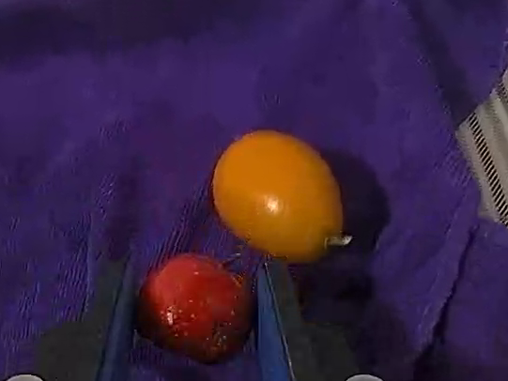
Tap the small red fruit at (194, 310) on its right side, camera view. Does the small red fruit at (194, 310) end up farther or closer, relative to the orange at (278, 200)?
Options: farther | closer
farther
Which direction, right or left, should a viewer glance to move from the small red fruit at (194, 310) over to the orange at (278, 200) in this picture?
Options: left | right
right
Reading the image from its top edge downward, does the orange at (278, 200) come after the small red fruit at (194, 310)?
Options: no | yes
no
